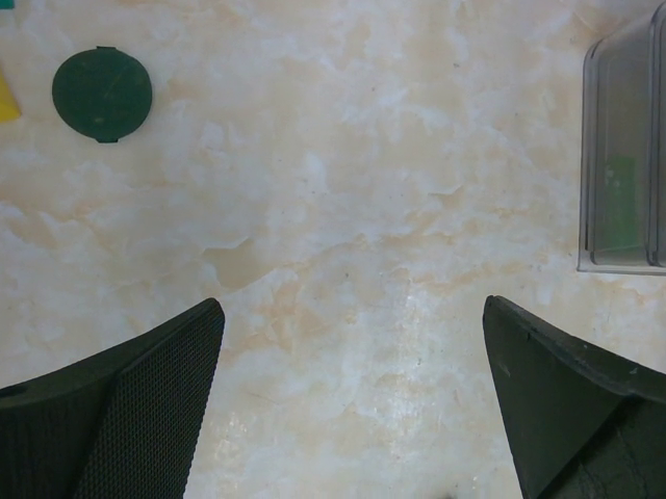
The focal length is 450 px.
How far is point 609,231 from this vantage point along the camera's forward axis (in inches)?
12.03

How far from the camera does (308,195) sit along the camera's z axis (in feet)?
0.942

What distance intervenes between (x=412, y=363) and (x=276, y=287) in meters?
0.104

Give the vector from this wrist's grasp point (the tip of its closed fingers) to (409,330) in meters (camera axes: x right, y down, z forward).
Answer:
(0.045, 0.035, 0.150)

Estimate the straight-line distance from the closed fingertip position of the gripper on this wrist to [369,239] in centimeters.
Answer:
14.9

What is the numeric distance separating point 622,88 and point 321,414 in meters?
0.298

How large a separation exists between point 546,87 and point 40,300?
36.0 centimetres

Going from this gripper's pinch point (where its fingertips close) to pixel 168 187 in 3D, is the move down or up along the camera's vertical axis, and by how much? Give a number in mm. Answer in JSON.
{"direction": "up", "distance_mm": 56}

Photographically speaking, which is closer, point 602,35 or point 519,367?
point 519,367

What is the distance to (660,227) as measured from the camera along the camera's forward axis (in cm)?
26.5

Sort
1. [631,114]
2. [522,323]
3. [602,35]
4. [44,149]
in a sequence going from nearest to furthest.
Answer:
[522,323], [44,149], [631,114], [602,35]

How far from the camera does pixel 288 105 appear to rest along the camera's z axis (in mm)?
286

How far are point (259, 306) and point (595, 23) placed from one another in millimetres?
327

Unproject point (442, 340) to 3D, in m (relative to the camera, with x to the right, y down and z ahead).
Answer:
(0.075, 0.062, 0.304)

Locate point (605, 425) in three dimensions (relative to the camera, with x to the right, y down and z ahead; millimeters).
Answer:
(47, 30, 75)

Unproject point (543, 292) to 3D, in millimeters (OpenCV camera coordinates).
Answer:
(153, 31, 320)

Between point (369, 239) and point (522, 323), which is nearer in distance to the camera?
point (522, 323)

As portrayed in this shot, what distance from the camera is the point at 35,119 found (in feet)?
0.845

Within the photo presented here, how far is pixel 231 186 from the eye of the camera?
0.278 meters

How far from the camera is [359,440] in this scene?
29.2cm

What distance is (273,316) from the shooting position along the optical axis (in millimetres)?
282

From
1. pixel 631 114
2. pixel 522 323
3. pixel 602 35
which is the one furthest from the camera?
pixel 602 35

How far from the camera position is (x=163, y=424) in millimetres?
104

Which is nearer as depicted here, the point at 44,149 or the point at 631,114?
the point at 44,149

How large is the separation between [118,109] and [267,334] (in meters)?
0.157

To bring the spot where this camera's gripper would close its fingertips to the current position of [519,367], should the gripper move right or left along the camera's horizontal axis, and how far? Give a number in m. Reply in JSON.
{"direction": "right", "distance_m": 0.042}

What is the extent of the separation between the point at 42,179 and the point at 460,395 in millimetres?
292
